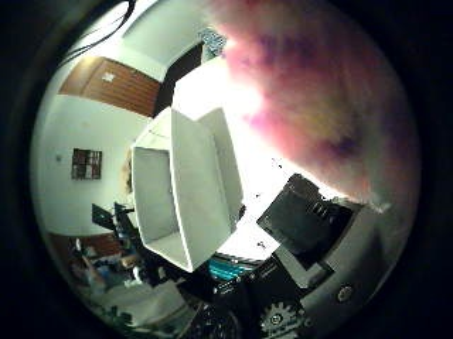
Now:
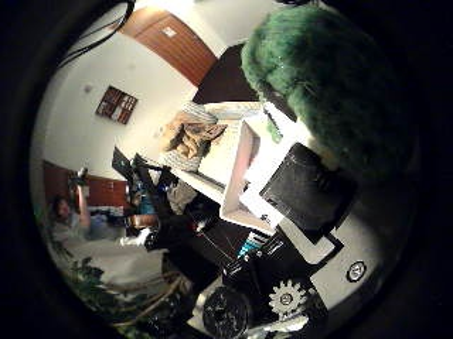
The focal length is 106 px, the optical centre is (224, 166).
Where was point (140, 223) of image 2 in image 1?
[129, 264]
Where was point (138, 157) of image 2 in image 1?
[116, 205]
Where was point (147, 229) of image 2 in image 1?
[136, 267]
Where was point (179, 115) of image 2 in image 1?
[128, 155]
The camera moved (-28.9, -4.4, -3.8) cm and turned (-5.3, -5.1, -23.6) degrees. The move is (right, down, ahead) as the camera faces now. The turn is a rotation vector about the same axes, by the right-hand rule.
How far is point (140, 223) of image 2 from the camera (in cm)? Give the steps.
Match in image 1: (129, 264)
Lens distortion: too large to triangulate
Depth ≈ 49.2 cm
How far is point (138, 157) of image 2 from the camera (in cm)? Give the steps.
Match in image 1: (116, 205)
Lens distortion: too large to triangulate
Depth ≈ 106.3 cm
